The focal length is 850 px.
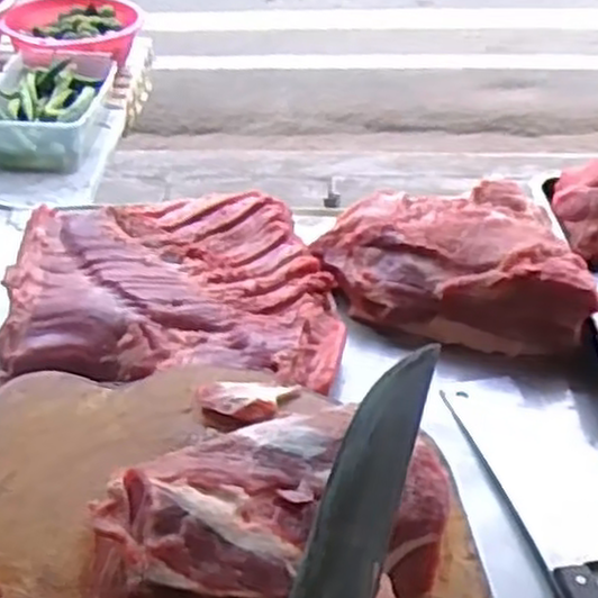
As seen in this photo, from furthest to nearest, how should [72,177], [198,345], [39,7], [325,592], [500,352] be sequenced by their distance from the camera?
[39,7] → [72,177] → [500,352] → [198,345] → [325,592]

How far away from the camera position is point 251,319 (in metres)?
0.833

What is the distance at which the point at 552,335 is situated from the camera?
2.861ft

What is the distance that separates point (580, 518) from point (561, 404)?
13.1 centimetres

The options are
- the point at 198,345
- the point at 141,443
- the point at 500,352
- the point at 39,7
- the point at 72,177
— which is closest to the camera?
the point at 141,443

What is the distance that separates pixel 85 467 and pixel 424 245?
0.439 m

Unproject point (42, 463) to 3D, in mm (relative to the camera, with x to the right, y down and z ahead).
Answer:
(-194, 125, 620)

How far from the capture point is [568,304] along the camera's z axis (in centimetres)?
86.1

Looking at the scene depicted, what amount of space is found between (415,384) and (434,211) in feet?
1.636

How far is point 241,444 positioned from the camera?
546 mm

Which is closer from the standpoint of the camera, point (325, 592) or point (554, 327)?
point (325, 592)

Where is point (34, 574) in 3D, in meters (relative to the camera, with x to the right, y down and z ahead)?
(-0.174, 0.182, 0.535)

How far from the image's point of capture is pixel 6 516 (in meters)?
0.578

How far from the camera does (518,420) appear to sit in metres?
0.828

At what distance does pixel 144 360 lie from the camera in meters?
0.791

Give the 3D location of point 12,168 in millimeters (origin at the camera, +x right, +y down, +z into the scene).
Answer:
(-389, -178, 1130)

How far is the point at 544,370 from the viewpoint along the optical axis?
0.885 meters

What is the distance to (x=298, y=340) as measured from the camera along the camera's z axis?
817 mm

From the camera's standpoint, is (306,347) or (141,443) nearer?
(141,443)

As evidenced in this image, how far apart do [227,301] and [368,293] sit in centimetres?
14.8

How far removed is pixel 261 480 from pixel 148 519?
7.4 cm

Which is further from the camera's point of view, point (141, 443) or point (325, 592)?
point (141, 443)

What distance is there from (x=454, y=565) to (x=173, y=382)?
265mm
